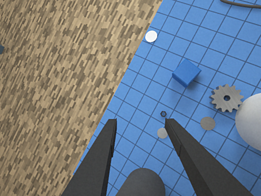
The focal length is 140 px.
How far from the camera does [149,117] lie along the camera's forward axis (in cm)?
25.8

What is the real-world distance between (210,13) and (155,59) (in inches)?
4.66

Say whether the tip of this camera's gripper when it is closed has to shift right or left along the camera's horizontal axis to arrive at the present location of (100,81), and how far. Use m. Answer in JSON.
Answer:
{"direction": "left", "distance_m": 0.274}

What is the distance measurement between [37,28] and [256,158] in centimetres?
192.4

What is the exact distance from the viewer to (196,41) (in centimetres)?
24.7

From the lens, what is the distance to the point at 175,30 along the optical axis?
258 millimetres

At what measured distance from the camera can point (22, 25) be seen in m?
1.568

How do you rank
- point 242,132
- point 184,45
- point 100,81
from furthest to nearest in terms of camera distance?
1. point 100,81
2. point 184,45
3. point 242,132

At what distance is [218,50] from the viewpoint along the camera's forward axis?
236 mm

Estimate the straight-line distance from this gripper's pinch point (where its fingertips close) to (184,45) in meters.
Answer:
0.198

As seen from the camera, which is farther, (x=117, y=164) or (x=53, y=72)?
(x=53, y=72)

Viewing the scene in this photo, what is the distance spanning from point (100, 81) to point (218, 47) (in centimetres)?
109.5

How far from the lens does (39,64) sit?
1458mm

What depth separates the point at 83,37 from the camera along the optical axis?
1.337 metres

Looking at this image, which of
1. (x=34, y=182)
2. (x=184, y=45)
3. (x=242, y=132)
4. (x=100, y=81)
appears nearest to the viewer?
(x=242, y=132)

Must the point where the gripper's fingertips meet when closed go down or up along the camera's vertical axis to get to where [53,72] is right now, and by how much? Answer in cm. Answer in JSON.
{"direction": "up", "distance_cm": 27.1}

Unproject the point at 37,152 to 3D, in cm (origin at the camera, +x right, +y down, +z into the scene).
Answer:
(-90.0, 52.7, 138.0)

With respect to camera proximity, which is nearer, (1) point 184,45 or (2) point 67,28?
(1) point 184,45

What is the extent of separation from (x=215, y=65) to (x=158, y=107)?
0.116m

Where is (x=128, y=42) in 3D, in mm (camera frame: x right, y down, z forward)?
(-15, -466, 1210)

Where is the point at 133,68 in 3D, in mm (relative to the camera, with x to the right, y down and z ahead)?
(5, -56, 274)

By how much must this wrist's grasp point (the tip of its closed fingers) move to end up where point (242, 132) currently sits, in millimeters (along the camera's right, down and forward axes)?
(151, 30, 89)

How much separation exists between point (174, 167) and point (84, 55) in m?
1.293

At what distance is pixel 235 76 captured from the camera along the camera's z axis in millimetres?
227

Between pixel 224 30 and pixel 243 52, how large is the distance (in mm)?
46

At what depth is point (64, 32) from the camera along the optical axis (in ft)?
4.604
